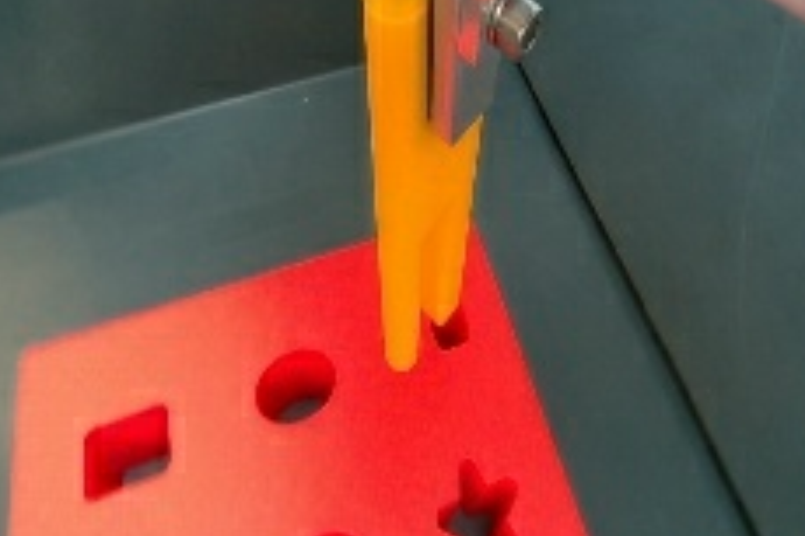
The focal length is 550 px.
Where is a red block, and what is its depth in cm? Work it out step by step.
Pixel: (176, 478)
Edges: (15, 439), (551, 439)
Apparent span = 551 - 15 = 536 px
Physical span ≈ 23.7 cm
Depth = focal length × physical span / apparent span = 550 × 23.7 / 536 = 24.3 cm
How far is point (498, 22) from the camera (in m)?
0.114
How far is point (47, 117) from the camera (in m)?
0.352
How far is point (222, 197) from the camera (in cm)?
35.6
